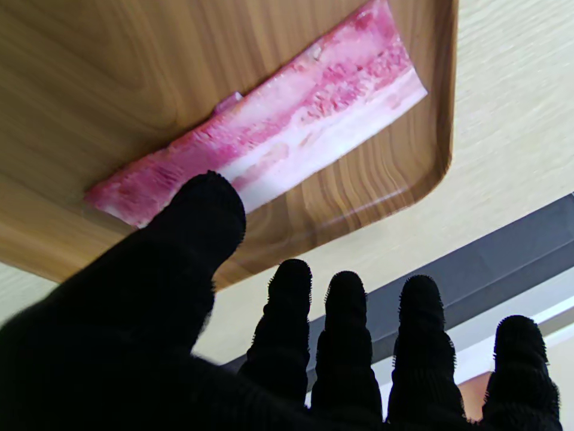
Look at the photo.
[INFO] pixel (357,206) distance from pixel (495,163) (inches): 4
[INFO] pixel (344,221) camera depth (inches): 9
[INFO] straight-line distance pixel (388,317) to pixel (558,342) (inches): 7
[INFO] distance camera to pixel (388,317) (inches): 15
[INFO] pixel (558,342) observed depth (inches): 11
